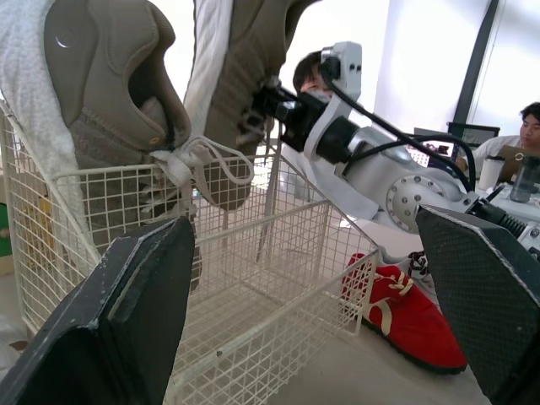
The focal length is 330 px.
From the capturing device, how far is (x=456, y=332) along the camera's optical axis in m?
0.080

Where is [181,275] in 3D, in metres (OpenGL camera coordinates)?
(-0.023, -0.019, -0.084)

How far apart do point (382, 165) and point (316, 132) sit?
0.068 m

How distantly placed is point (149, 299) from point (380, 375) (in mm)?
322

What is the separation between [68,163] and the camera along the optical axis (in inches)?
8.46

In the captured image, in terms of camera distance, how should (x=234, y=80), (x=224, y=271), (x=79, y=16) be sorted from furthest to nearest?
(x=224, y=271) > (x=234, y=80) > (x=79, y=16)

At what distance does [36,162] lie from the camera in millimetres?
211

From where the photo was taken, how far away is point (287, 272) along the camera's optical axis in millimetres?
434

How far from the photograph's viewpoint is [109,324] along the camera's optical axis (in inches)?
2.19

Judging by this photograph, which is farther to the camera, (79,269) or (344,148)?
(344,148)

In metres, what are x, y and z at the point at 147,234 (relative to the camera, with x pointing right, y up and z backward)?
(-0.028, -0.008, -0.075)

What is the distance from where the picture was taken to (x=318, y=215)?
14.56 inches

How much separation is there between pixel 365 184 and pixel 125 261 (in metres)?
0.283

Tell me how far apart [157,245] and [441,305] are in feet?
0.244

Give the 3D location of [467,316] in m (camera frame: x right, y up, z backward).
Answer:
(0.044, -0.026, -0.075)

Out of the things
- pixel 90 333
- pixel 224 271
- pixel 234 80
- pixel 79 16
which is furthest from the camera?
pixel 224 271

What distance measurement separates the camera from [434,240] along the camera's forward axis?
0.090 meters

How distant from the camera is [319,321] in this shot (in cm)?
35.7

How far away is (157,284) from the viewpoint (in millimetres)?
67

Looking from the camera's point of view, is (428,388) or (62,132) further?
(428,388)

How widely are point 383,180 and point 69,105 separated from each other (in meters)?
0.255

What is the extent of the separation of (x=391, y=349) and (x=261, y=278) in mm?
180

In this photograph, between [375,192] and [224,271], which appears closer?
[375,192]
